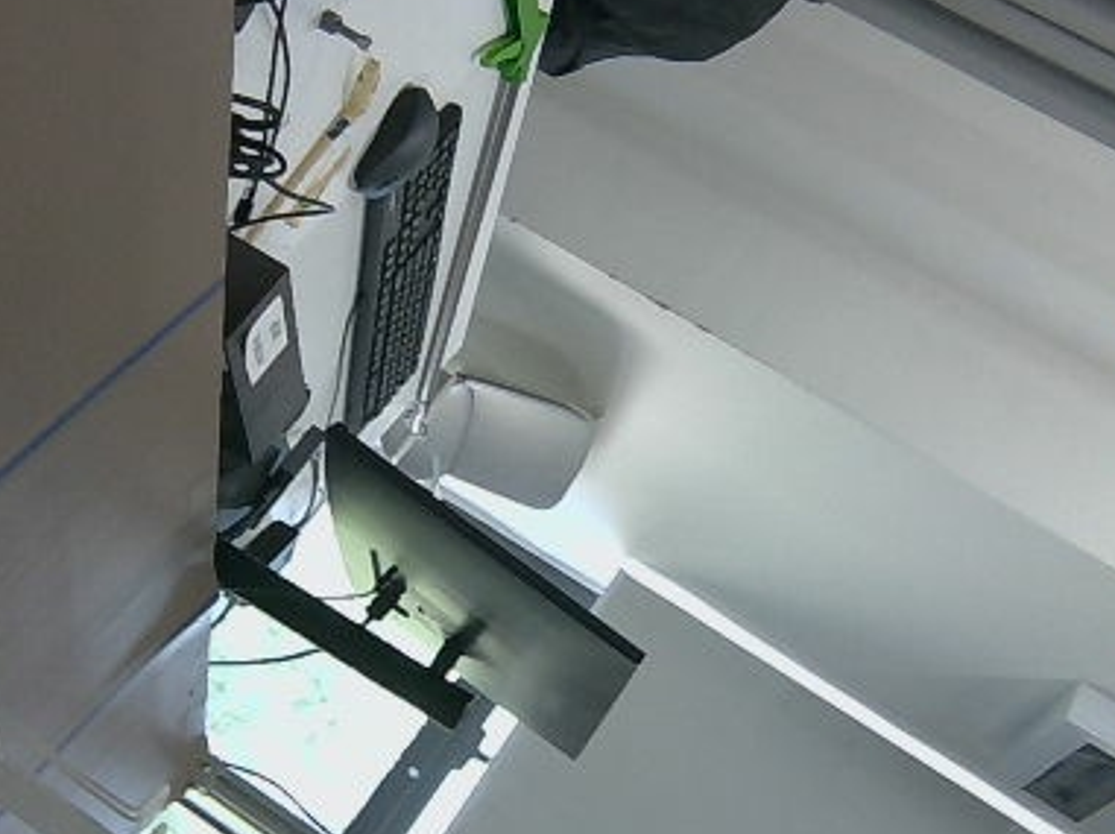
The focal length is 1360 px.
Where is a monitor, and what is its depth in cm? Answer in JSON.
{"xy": [487, 621], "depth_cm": 120.6}
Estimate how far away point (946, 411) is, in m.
2.370
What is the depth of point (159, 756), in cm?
132.4
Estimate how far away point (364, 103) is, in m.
1.122
